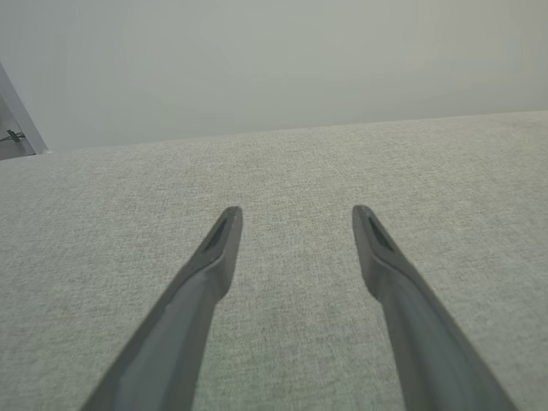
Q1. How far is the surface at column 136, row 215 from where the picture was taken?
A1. 18.3 centimetres.

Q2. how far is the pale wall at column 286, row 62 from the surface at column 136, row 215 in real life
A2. 38.5 centimetres.

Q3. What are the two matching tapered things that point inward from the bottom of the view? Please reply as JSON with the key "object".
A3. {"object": "gripper fingers"}

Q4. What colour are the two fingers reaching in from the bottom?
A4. Dark grey

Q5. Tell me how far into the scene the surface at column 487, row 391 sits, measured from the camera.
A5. 4.8 centimetres.

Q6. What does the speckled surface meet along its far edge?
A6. The speckled surface meets a smooth, pale upright panel or wall along its far edge.

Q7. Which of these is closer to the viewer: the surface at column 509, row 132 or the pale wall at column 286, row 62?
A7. The surface at column 509, row 132.

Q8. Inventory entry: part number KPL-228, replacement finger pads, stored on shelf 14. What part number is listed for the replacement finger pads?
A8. The part number listed is KPL-228.

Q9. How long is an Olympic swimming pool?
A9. 50 metres

